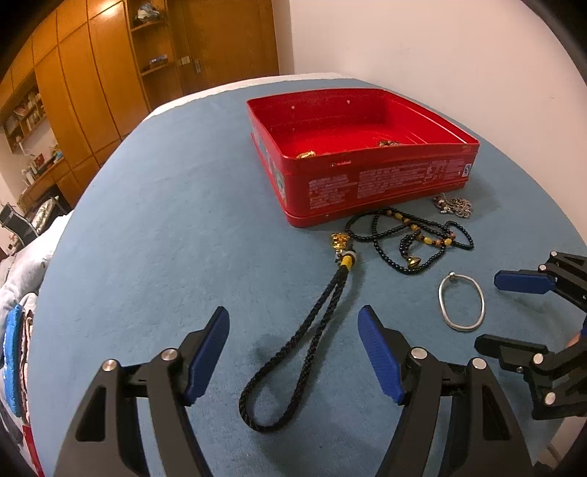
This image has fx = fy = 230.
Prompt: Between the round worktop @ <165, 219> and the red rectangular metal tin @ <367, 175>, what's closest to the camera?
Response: red rectangular metal tin

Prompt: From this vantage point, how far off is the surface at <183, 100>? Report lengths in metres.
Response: 0.734

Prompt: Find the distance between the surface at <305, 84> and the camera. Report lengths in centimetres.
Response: 66.0

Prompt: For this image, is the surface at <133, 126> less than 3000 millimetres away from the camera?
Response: Yes.

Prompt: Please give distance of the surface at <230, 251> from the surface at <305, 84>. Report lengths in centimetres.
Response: 77.7

